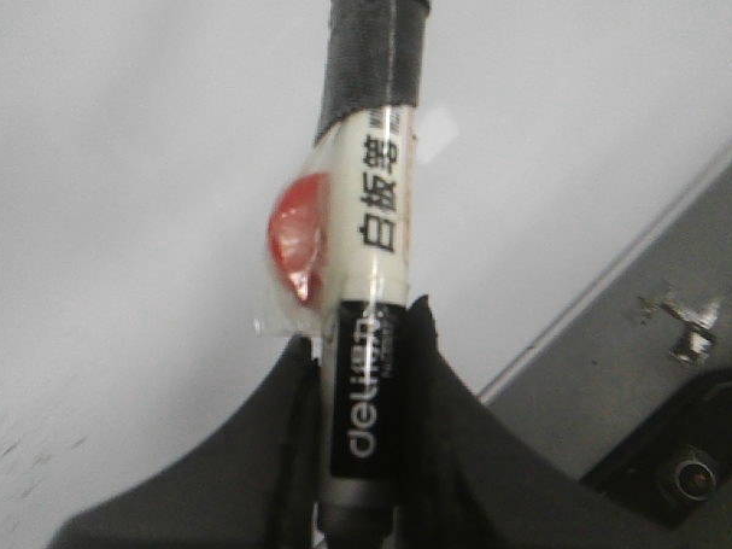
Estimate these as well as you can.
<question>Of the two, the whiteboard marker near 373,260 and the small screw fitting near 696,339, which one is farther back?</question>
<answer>small screw fitting</answer>
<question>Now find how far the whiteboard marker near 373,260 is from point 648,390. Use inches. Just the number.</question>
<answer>44.3</answer>
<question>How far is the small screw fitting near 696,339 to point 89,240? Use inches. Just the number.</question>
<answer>43.5</answer>
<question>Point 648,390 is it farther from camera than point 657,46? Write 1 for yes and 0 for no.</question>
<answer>1</answer>
